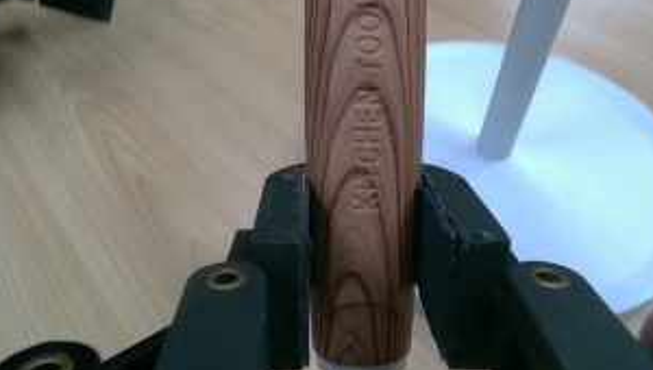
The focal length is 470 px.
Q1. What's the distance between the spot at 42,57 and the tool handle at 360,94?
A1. 34 centimeters

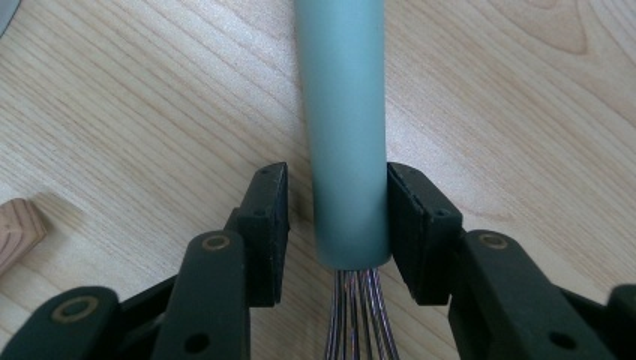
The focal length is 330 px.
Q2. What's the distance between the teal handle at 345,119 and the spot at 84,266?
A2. 10 centimeters

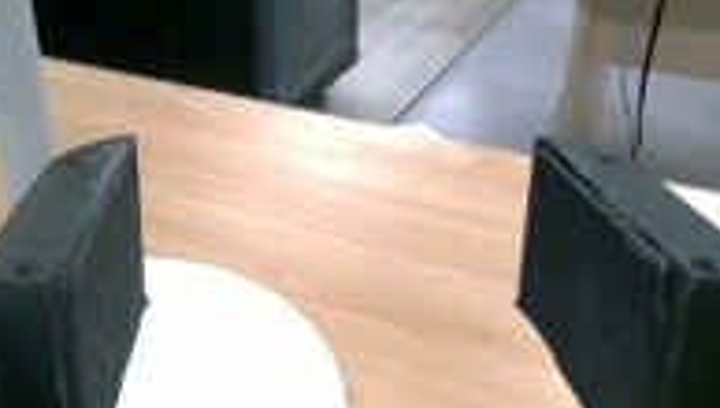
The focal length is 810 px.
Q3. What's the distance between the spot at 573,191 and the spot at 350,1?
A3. 213 centimeters

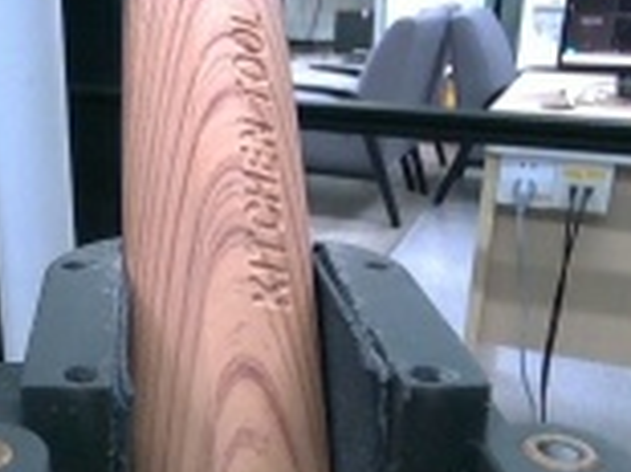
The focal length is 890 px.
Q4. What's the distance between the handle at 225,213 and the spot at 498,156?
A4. 147 centimeters

